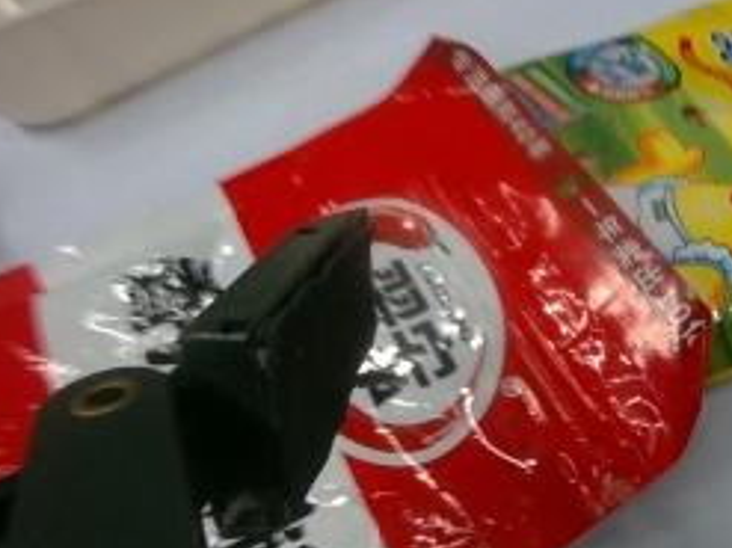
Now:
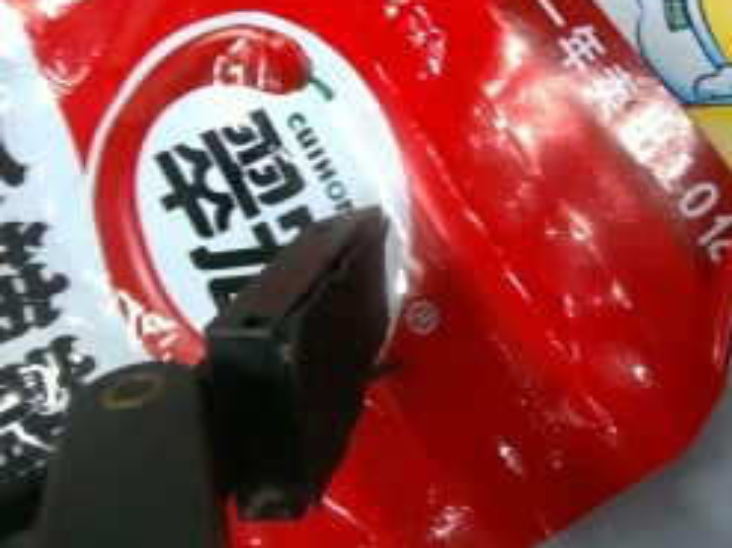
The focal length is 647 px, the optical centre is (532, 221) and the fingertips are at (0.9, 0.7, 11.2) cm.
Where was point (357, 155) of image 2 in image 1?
[466, 290]
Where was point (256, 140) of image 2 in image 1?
[395, 278]
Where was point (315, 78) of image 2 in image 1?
[437, 241]
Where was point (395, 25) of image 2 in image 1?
[491, 212]
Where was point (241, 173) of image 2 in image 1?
[384, 298]
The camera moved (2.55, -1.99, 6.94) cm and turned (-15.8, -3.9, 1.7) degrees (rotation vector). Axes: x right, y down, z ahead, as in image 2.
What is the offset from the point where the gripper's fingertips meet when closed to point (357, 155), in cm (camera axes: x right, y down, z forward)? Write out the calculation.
In image 1: (466, 290)
Lens distortion: small
With the camera's turn undone = (466, 290) rotated by (15.8, 3.9, -1.7) degrees = (510, 112)
Shift in x = 510 − 357 = 153 px
Pixels from centre = 510 − 532 = -22 px
Depth = (focal length × move right − pixels from centre × move ahead) ÷ shift = (647 × 2.55 − (-22) × 6.94) ÷ 153 = (1649.85 − (-152.68)) ÷ 153 = 1802.53 ÷ 153 = 11.8 cm
Right of the camera = (x − centre x) × depth ÷ focal length = (357 − 532) × 11.8 ÷ 647 = -3.2 cm
Down from the camera = (y − centre y) × depth ÷ focal length = (155 − 221) × 11.8 ÷ 647 = -1.2 cm
Offset = (right, down, depth) − fingertips = (-3.2, -1.2, 11.8) − (0.9, 0.7, 11.2) = (-4.1, -1.9, 0.6) cm
Would the fingertips close on that exact spot? maybe
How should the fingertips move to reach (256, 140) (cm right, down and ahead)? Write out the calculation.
In image 1: (395, 278)
Lens distortion: small
With the camera's turn undone = (395, 278) rotated by (15.8, 3.9, -1.7) degrees = (438, 102)
Shift in x = 438 − 256 = 182 px
Pixels from centre = 438 − 532 = -94 px
Depth = (focal length × move right − pixels from centre × move ahead) ÷ shift = (647 × 2.55 − (-94) × 6.94) ÷ 182 = (1649.85 − (-652.36)) ÷ 182 = 2302.21 ÷ 182 = 12.6 cm
Right of the camera = (x − centre x) × depth ÷ focal length = (256 − 532) × 12.6 ÷ 647 = -5.4 cm
Down from the camera = (y − centre y) × depth ÷ focal length = (140 − 221) × 12.6 ÷ 647 = -1.6 cm
Offset = (right, down, depth) − fingertips = (-5.4, -1.6, 12.6) − (0.9, 0.7, 11.2) = (-6.3, -2.3, 1.4) cm
Would the fingertips close on that exact spot? no
